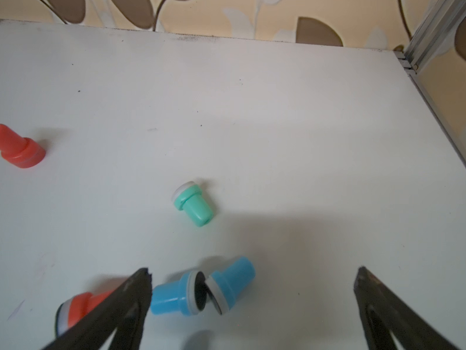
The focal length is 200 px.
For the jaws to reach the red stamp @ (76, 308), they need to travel 11.0 cm left, 3.9 cm down and 1.0 cm forward.
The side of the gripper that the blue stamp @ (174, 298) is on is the left.
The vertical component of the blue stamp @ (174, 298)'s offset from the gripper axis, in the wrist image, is 4.0 cm down.
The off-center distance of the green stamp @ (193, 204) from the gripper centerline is 5.0 cm left.
